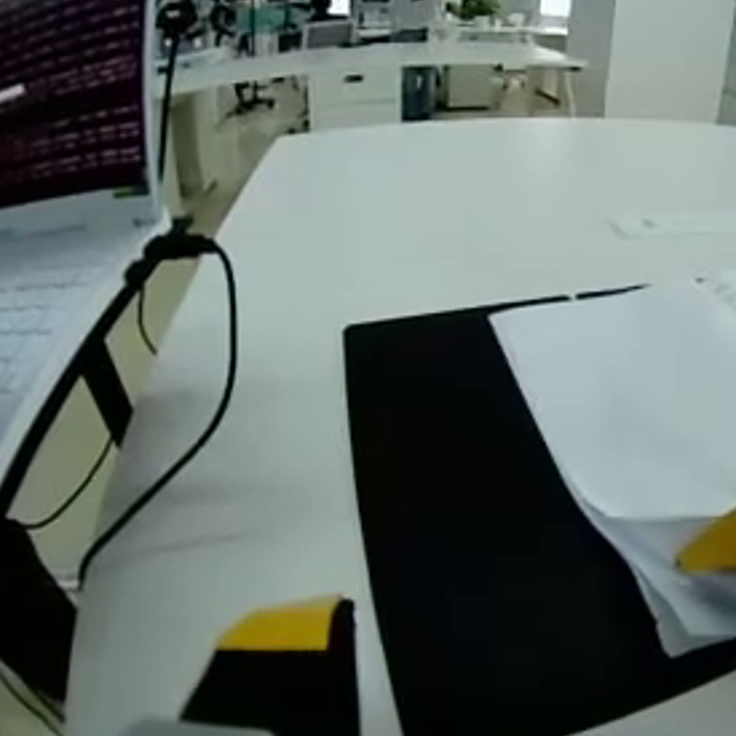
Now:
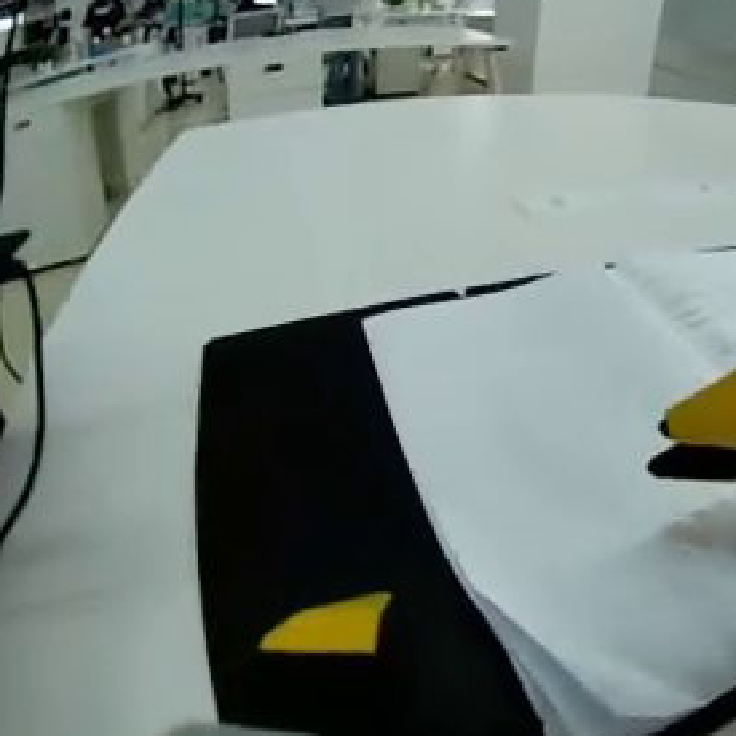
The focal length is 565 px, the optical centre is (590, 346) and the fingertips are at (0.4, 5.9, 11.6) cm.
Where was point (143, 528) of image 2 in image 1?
[294, 478]
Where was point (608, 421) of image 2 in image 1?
[706, 407]
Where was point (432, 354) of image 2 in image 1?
[553, 346]
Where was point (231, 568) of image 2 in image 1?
[388, 511]
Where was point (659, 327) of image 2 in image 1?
out of view
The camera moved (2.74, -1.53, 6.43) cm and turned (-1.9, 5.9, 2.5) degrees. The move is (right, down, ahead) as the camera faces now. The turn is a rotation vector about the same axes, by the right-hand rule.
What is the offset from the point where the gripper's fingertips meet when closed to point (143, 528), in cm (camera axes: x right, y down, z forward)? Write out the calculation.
In image 1: (294, 478)
Lens distortion: too large to triangulate
Estimated depth ~ 19.5 cm
Right of the camera ~ -21.3 cm
Down from the camera ~ 8.7 cm
Offset = (right, down, depth) - fingertips = (-21.3, 8.7, 19.5) - (0.4, 5.9, 11.6) = (-21.7, 2.8, 7.9) cm
Between the fingers? no
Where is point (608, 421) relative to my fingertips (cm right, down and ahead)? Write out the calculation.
In image 1: (706, 407)
Lens distortion: small
Without the rotation = (706, 407) rotated by (1.9, -5.9, -2.5) degrees = (648, 384)
Shift in x = 648 - 608 = 40 px
Pixels from centre = 648 - 590 = 58 px
Depth = (focal length * move right - pixels from centre * move ahead) / shift = (565 * 2.74 - 58 * 6.43) / 40 = (1548.1 - 372.94) / 40 = 1175.16 / 40 = 29.4 cm
Right of the camera = (x - centre x) * depth / focal length = (608 - 590) * 29.4 / 565 = 0.9 cm
Down from the camera = (y - centre y) * depth / focal length = (421 - 346) * 29.4 / 565 = 3.9 cm
Offset = (right, down, depth) - fingertips = (0.9, 3.9, 29.4) - (0.4, 5.9, 11.6) = (0.5, -2.0, 17.8) cm
Between the fingers? no
